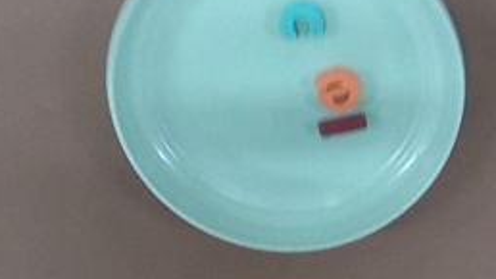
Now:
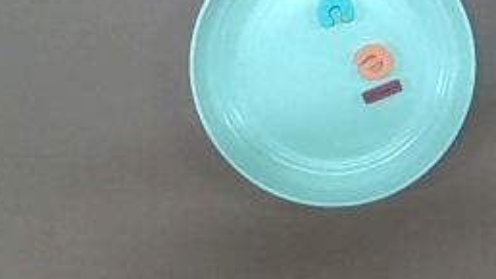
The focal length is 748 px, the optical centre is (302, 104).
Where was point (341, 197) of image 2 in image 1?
[280, 243]
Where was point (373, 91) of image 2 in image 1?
[334, 124]
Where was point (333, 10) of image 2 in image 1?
[299, 20]
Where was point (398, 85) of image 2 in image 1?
[365, 121]
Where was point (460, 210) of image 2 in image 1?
[416, 263]
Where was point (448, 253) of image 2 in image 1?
out of view
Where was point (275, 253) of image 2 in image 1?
out of view
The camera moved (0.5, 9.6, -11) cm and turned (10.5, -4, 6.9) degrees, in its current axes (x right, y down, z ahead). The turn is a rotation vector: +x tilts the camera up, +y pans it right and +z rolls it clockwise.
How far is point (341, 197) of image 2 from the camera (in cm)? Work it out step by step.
Match in image 1: (280, 243)
Lens distortion: small
Without the rotation = (280, 243) rotated by (-10.5, 4, -6.9) degrees = (359, 390)
Shift in y = 390 - 197 = 193 px
Pixels from centre = 390 - 104 = 286 px
Depth = (focal length * move down - pixels from centre * move ahead) / shift = (748 * 9.6 - 286 * (-11)) / 193 = (7180.8 - (-3146)) / 193 = 10326.8 / 193 = 53.5 cm
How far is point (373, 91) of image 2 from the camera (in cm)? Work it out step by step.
Match in image 1: (334, 124)
Lens distortion: small
Without the rotation = (334, 124) rotated by (-10.5, 4, -6.9) degrees = (398, 256)
Shift in y = 256 - 91 = 165 px
Pixels from centre = 256 - 104 = 152 px
Depth = (focal length * move down - pixels from centre * move ahead) / shift = (748 * 9.6 - 152 * (-11)) / 165 = (7180.8 - (-1672)) / 165 = 8852.8 / 165 = 53.7 cm
